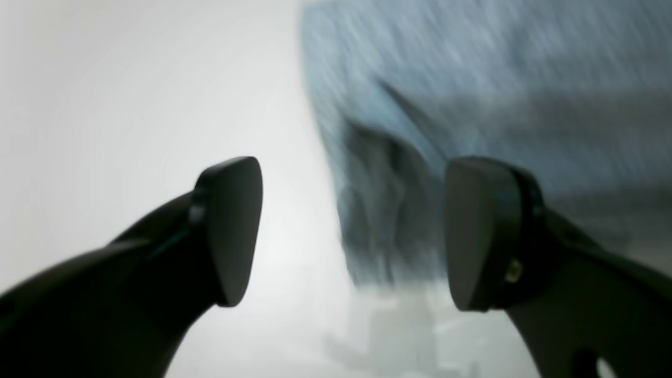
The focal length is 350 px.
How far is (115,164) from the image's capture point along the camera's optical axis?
266mm

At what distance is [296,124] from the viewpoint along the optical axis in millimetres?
228

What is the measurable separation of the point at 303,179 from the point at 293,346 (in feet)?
0.387

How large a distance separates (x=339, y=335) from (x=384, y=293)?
0.150ft

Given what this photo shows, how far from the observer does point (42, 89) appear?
274 mm

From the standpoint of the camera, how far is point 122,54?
0.254 meters

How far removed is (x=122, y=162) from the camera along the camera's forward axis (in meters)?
0.264

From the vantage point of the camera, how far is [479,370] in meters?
0.216

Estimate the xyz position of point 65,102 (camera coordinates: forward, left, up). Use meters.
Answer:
(0.270, 0.195, 0.063)

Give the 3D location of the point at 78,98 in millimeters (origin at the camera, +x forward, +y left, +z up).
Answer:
(267, 183, 65)

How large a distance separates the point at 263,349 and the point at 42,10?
0.945 ft

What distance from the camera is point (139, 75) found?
0.252 metres

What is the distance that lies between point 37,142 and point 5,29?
84 millimetres

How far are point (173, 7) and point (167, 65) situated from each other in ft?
0.121

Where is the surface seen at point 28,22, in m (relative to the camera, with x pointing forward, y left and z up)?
(0.271, 0.220, 0.119)

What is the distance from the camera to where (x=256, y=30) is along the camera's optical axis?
0.227 metres

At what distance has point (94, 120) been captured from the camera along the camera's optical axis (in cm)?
26.6

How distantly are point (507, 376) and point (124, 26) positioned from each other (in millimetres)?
343
